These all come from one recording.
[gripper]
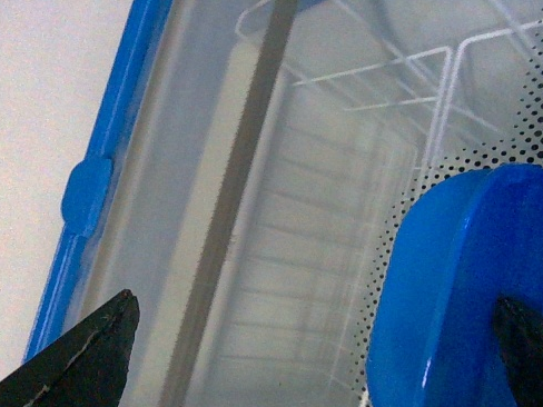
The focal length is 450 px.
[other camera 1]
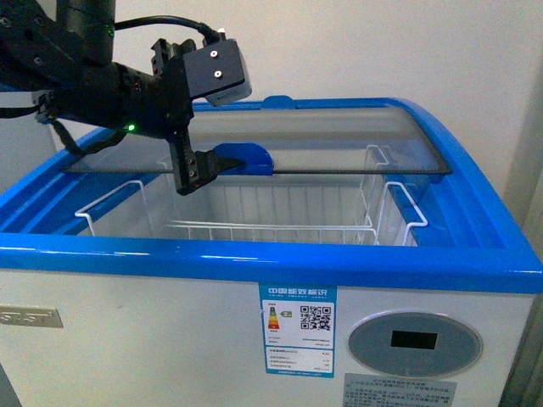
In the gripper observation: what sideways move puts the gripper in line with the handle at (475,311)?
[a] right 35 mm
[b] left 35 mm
a
